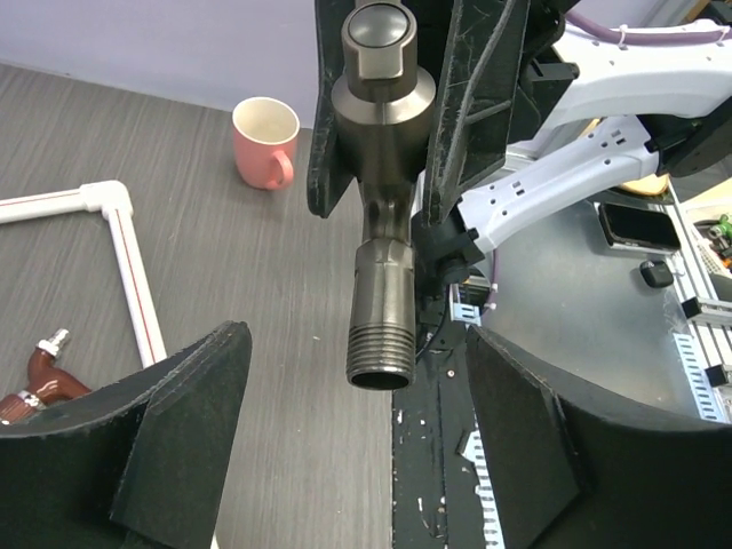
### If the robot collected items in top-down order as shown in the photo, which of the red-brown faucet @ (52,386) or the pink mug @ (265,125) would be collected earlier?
The pink mug

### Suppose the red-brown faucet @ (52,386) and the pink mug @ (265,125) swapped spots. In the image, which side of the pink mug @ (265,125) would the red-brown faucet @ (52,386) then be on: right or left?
Right

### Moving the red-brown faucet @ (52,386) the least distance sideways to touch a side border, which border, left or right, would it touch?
Left

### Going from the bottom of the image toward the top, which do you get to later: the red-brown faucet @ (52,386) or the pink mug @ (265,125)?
The pink mug

